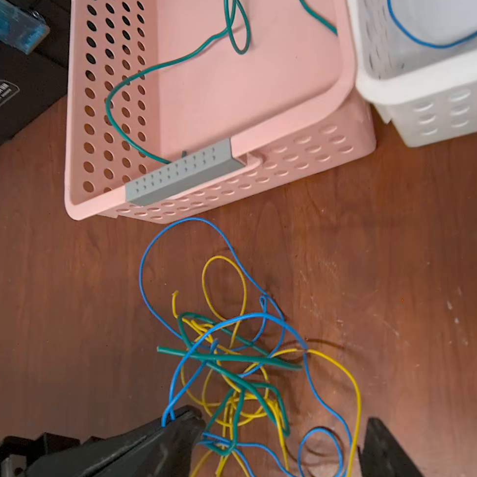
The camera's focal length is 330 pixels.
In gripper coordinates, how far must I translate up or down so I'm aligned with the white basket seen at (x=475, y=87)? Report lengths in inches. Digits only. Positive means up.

+3.3

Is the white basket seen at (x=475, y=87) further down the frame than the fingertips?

no

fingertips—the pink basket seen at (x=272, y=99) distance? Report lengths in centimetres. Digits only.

22.4

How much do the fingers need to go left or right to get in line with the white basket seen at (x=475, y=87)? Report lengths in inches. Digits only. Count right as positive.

+2.9

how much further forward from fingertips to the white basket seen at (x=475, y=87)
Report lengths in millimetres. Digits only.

74

